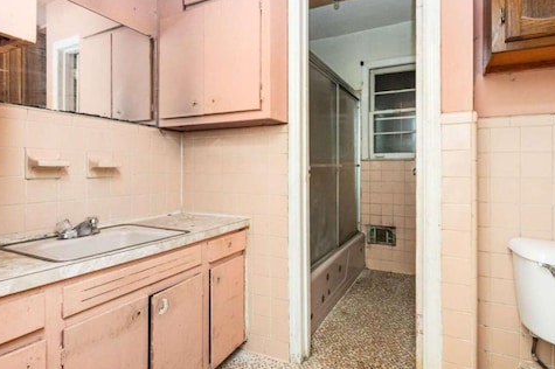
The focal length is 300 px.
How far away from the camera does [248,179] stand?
5.97 feet

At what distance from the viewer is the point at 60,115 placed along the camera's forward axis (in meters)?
1.49

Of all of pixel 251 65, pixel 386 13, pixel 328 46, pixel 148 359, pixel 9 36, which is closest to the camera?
pixel 9 36

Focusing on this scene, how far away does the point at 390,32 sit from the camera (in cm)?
298

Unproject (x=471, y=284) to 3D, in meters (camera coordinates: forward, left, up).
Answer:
(1.23, -0.85, -0.43)

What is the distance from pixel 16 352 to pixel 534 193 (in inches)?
75.2

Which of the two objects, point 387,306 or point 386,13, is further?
point 386,13

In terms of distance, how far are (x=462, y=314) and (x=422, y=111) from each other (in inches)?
36.9

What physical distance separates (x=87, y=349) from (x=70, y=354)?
5 centimetres

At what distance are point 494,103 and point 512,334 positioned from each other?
1049 millimetres

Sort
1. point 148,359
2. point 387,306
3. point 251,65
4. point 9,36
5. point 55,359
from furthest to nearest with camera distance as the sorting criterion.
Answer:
point 387,306 > point 251,65 > point 148,359 > point 55,359 > point 9,36

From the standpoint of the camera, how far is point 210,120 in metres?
1.71

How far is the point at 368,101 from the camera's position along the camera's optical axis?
10.5 feet

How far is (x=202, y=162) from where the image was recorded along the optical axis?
199cm

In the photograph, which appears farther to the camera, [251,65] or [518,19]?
[251,65]

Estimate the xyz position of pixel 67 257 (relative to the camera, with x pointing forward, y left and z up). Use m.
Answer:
(1.41, 0.89, -0.31)

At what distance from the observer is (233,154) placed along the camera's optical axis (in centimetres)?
187

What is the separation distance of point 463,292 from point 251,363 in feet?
3.94

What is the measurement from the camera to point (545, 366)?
1.20 metres

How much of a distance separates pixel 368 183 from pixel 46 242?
8.75 feet

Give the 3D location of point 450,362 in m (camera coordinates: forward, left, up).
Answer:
(1.30, -0.78, -0.79)

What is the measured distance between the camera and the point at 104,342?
1127 mm
